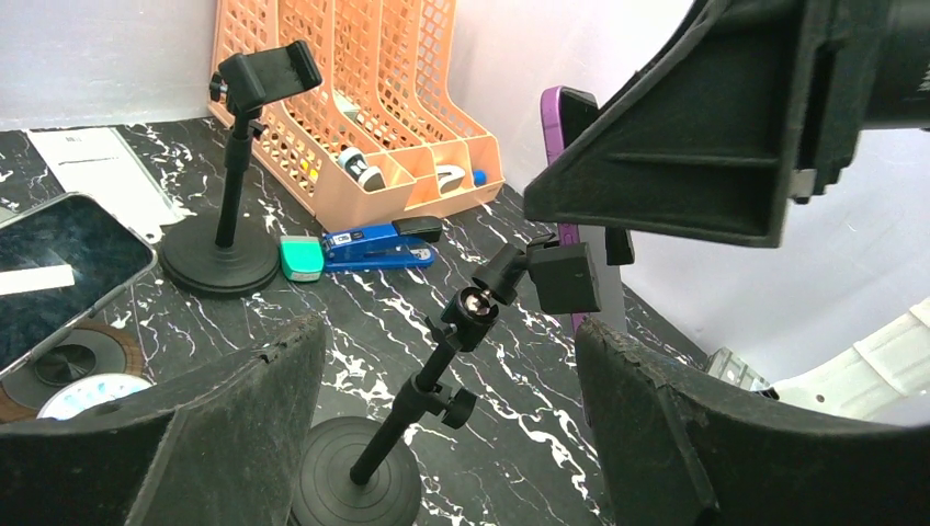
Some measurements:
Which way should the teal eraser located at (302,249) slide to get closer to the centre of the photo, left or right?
right
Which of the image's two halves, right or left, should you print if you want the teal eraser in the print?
left
